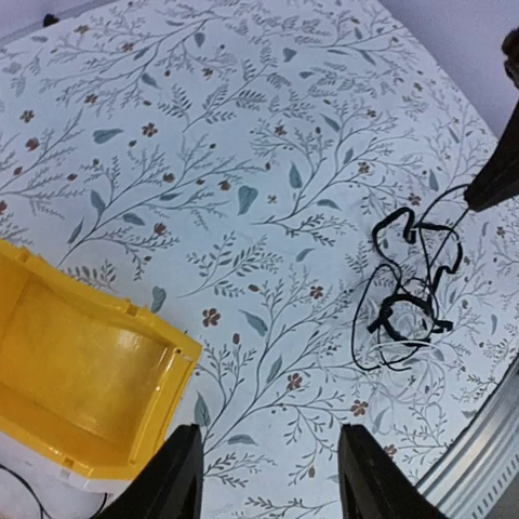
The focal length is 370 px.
**Question:** Where in the image do you see the yellow bin, and how far from the camera (in inches)?
**Answer:** (68,368), 10.6 inches

**Question:** need to line up on the table cover at (198,162), how much each way
Answer in a sentence.
**Answer:** Getting the TCP in line with the table cover at (198,162) takes 2.9 inches to the left and 0.6 inches up.

